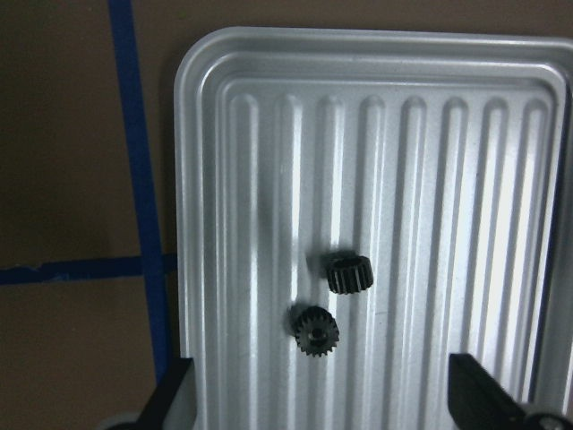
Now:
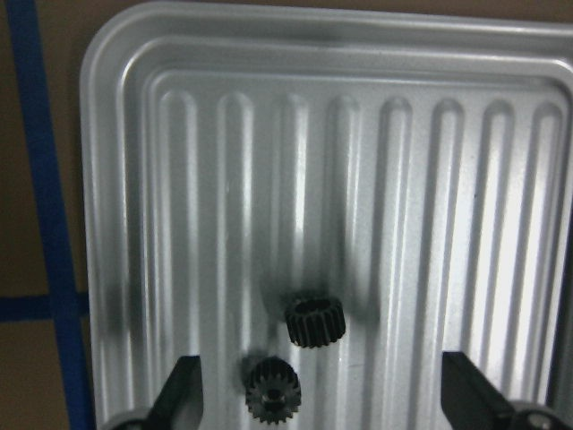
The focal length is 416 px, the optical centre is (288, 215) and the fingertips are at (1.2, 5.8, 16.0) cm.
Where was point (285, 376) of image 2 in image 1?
[327, 318]
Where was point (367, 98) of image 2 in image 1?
[391, 97]
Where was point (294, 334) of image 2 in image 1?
[332, 284]
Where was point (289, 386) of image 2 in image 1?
[330, 325]
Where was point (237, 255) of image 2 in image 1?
[288, 224]
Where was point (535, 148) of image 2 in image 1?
[526, 135]
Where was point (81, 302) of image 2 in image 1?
[166, 262]
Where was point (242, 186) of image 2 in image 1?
[292, 169]
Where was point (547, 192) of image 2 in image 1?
[535, 171]
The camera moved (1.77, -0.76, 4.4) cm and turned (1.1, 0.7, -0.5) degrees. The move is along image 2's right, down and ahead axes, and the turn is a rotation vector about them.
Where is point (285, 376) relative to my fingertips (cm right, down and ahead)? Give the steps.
Same point in image 1: (327, 318)
Lens distortion: small
Without the rotation = (327, 318) rotated by (-1.1, -0.7, 0.5) degrees = (321, 327)
Shift in y = 327 - 376 = -49 px
Pixels from centre = 327 - 215 = 112 px
Depth = (focal length * move down - pixels from centre * move ahead) / shift = (416 * (-0.76) - 112 * 4.4) / (-49) = (-316.16 - 492.8) / (-49) = -808.96 / (-49) = 16.5 cm
Right of the camera = (x - centre x) * depth / focal length = (285 - 288) * 16.5 / 416 = -0.1 cm
Down from the camera = (y - centre y) * depth / focal length = (376 - 215) * 16.5 / 416 = 6.4 cm
From the fingertips = (right, down, depth) - fingertips = (-0.1, 6.4, 16.5) - (1.2, 5.8, 16.0) = (-1.3, 0.6, 0.5) cm
Between the fingers? yes
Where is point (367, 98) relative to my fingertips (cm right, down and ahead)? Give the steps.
Same point in image 1: (391, 97)
Lens distortion: small
Without the rotation = (391, 97) rotated by (-1.1, -0.7, 0.5) degrees = (386, 107)
Shift in x = 386 - 367 = 19 px
Pixels from centre = 386 - 288 = 98 px
Depth = (focal length * move right - pixels from centre * move ahead) / shift = (416 * 1.77 - 98 * 4.4) / 19 = (736.32 - 431.2) / 19 = 305.12 / 19 = 16.1 cm
Right of the camera = (x - centre x) * depth / focal length = (367 - 288) * 16.1 / 416 = 3.1 cm
Down from the camera = (y - centre y) * depth / focal length = (98 - 215) * 16.1 / 416 = -4.5 cm
From the fingertips = (right, down, depth) - fingertips = (3.1, -4.5, 16.1) - (1.2, 5.8, 16.0) = (1.9, -10.3, 0.1) cm
Between the fingers? no
